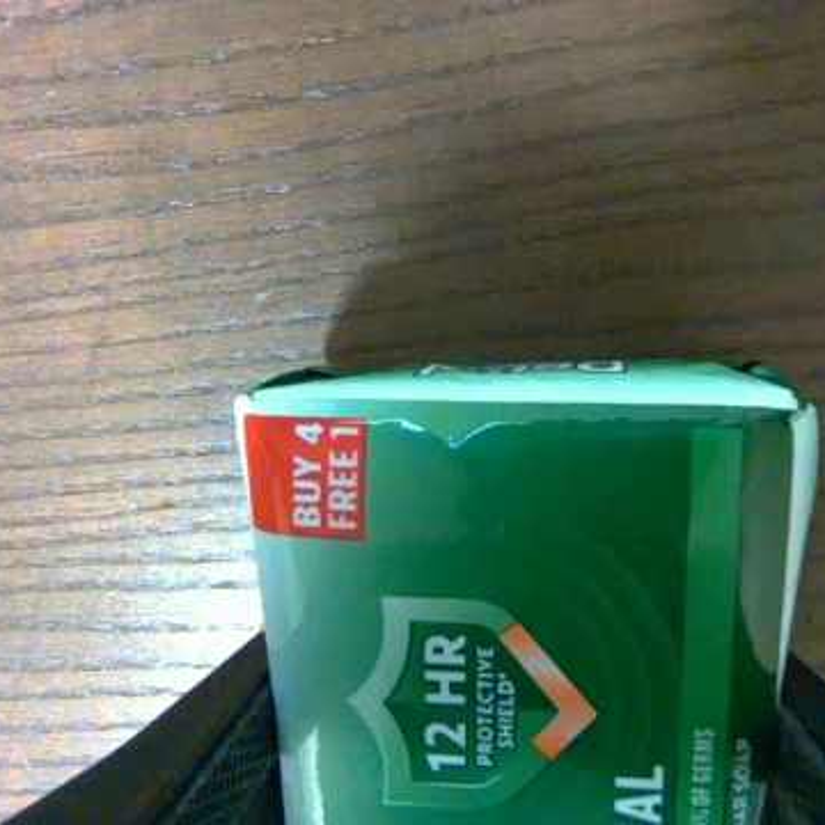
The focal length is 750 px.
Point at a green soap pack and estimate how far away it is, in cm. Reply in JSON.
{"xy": [530, 519], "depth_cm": 6.4}
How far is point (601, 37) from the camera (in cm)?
8.7
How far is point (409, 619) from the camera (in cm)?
6.7
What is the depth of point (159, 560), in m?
0.104
